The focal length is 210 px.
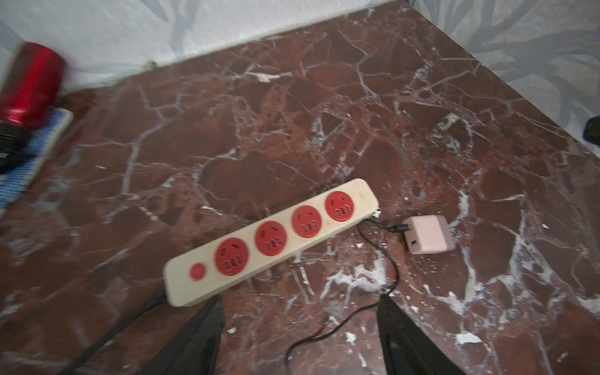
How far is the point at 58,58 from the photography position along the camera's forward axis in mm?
311

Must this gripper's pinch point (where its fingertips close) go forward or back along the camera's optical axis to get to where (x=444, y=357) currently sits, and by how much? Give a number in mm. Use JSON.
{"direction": "back", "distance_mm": 34}

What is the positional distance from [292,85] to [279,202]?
8.38 inches

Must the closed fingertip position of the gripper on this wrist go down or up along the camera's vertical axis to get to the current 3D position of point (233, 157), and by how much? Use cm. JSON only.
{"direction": "up", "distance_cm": 9.1}

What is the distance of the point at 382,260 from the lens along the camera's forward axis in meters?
0.264

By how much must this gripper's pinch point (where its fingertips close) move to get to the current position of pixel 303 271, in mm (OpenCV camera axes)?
(6, 44, 157)

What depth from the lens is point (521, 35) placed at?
1.429ft

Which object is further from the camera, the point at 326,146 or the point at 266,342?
the point at 326,146

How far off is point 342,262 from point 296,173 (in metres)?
0.129

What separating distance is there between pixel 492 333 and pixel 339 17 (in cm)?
58.7

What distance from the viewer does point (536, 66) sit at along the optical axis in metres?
0.434

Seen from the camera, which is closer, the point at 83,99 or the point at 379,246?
the point at 379,246

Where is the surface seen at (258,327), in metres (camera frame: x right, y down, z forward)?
(-0.043, 0.141, 0.225)

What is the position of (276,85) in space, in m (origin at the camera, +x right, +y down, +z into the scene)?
(-0.039, -0.170, 0.377)

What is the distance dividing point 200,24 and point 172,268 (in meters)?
0.410

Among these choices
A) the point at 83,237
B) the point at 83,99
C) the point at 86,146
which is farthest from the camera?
the point at 83,99

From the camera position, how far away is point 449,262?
0.269 metres

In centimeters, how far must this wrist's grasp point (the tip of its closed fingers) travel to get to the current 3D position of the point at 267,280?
16.3

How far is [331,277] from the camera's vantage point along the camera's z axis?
251 mm

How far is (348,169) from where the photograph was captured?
31.6 centimetres

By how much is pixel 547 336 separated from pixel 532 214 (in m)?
0.150

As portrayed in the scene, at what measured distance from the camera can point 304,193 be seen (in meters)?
0.294

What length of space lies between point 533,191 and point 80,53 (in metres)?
0.747

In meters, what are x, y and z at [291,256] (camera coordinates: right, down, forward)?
(-0.008, 0.077, 0.250)

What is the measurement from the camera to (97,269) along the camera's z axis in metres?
0.237

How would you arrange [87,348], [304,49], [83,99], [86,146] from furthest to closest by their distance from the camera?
[304,49], [83,99], [86,146], [87,348]

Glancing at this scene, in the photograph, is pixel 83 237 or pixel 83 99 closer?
pixel 83 237
